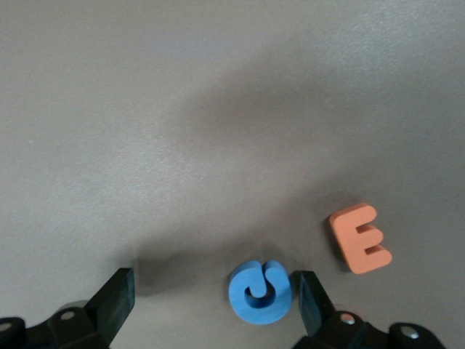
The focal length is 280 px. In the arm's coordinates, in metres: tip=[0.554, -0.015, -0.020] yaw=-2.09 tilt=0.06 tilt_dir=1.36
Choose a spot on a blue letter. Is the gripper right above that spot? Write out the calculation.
Blue letter: at (260, 291)
Where the gripper would land: (217, 284)
Offset right in the picture ~ 0.024 m
Offset up in the picture ~ 0.007 m, ignoring height (the point only appears below the landing spot because of the viewpoint)
Picture right, in the arm's axes = (cos(yaw), sin(yaw)) = (cos(-2.09), sin(-2.09)) = (-0.496, -0.868)
Picture up, in the arm's axes = (-sin(yaw), cos(yaw)) = (0.868, -0.496)
Move = offset right * picture right + offset up * picture up = 0.024 * (-0.496, -0.868) + 0.007 * (0.868, -0.496) = (-0.006, -0.024) m
New position = tip + move = (0.554, -0.015) + (-0.006, -0.024) = (0.548, -0.039) m
Distance to move = sqrt((-0.006)**2 + (-0.024)**2) = 0.025 m
Lined up (within 0.02 m)? 0.025 >= 0.02, so no
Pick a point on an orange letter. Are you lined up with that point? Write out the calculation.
Orange letter: at (360, 238)
Where the gripper would land: (217, 284)
Offset right in the picture ~ 0.072 m
Offset up in the picture ~ 0.034 m
Picture right, in the arm's axes = (cos(yaw), sin(yaw)) = (cos(-2.09), sin(-2.09)) = (-0.496, -0.868)
Picture up, in the arm's axes = (-sin(yaw), cos(yaw)) = (0.868, -0.496)
Move = offset right * picture right + offset up * picture up = 0.072 * (-0.496, -0.868) + 0.034 * (0.868, -0.496) = (-0.006, -0.079) m
New position = tip + move = (0.554, -0.015) + (-0.006, -0.079) = (0.548, -0.094) m
Distance to move = sqrt((-0.006)**2 + (-0.079)**2) = 0.079 m
Lined up (within 0.02 m)? 0.079 >= 0.02, so no
